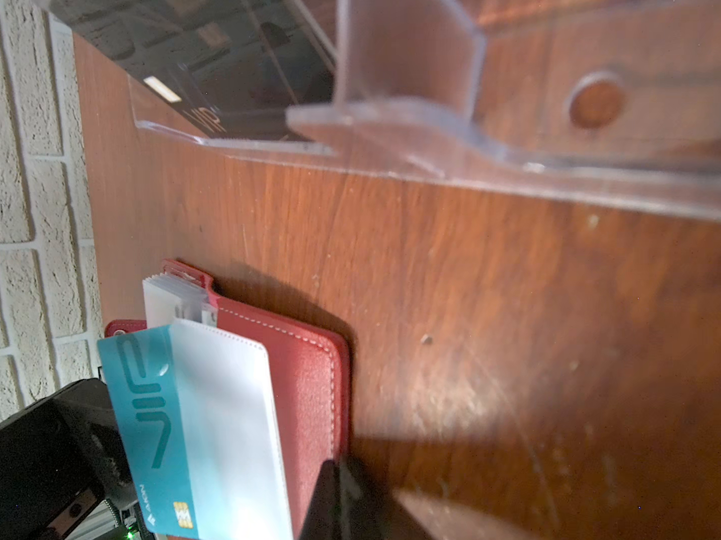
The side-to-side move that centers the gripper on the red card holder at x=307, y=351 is 8 millimeters to the left.
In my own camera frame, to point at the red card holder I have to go up.
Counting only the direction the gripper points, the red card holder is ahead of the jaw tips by 14 millimeters.
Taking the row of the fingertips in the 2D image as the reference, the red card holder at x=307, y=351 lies above it.
